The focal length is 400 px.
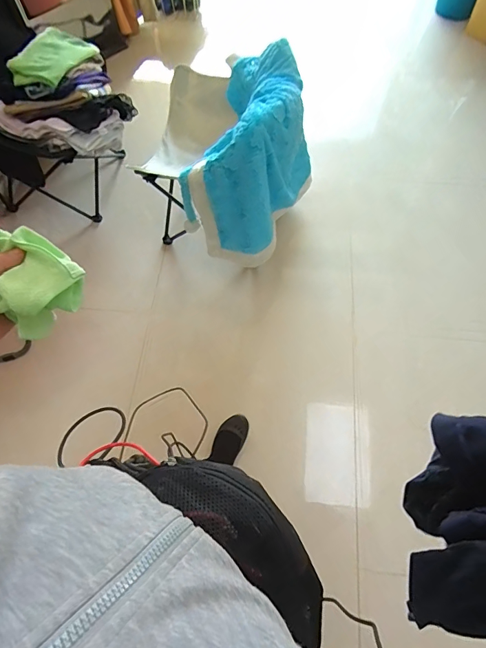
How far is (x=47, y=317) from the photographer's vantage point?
0.416 metres

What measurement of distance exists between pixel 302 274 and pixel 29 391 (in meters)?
1.653

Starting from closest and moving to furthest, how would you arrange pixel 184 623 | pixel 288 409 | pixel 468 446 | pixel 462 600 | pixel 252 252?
1. pixel 184 623
2. pixel 462 600
3. pixel 468 446
4. pixel 252 252
5. pixel 288 409

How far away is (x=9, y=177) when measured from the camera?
5.338 feet

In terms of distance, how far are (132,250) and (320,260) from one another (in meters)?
1.233

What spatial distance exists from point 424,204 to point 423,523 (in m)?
2.017

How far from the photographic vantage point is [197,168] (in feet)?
3.900

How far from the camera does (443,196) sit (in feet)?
7.050

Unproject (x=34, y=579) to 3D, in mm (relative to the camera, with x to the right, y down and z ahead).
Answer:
(-94, 115, 178)

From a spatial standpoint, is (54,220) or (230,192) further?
(54,220)

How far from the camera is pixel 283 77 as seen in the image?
3.967 feet

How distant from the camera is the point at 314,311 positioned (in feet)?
8.264

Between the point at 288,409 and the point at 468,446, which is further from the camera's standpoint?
the point at 288,409

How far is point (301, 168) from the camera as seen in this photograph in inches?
62.30

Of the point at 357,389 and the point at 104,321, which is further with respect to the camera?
the point at 357,389

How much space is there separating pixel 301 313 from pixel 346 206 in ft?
2.352

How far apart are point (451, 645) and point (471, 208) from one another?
1.951m

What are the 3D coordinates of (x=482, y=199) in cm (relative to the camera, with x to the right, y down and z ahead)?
(129.0, -67.0, 213.6)

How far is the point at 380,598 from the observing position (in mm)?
1111

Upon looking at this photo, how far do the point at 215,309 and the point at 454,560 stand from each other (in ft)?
4.980

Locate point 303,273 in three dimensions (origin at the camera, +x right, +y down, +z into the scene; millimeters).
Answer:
(389, -323, 2526)

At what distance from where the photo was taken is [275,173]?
127.7 cm

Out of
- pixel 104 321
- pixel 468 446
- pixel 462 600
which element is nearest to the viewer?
pixel 462 600
